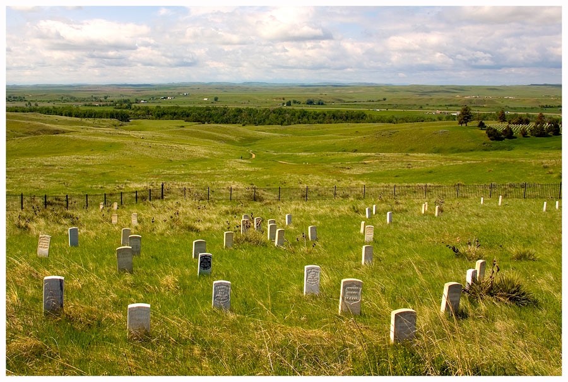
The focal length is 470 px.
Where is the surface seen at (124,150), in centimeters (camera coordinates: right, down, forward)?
(-2611, -657, 7712)

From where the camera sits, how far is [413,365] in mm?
6586

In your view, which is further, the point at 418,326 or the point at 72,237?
the point at 72,237

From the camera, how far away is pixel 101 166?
60.8 meters

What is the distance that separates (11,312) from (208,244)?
7.88m

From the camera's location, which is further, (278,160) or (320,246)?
(278,160)

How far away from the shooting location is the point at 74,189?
4200cm

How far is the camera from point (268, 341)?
7340 mm

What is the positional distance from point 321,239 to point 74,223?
35.8 ft

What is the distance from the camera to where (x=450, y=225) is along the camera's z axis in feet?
65.2

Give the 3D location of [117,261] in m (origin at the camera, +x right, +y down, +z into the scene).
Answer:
(-4.23, 1.80, 11.96)

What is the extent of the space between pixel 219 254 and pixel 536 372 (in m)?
9.53

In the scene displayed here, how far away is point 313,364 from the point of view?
22.1 ft

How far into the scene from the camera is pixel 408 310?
7262 mm

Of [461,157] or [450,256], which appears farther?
[461,157]

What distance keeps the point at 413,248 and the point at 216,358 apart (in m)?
9.81

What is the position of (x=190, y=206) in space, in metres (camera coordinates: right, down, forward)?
(-5.50, 0.91, 27.80)

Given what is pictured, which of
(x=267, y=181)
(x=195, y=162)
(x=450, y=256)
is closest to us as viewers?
(x=450, y=256)

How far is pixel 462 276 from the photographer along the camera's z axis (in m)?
11.8

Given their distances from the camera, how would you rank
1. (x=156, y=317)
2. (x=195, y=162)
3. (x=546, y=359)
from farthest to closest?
(x=195, y=162) > (x=156, y=317) > (x=546, y=359)

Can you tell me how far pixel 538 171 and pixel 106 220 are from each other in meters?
45.7

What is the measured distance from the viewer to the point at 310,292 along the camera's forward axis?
10211mm

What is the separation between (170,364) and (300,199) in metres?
29.0
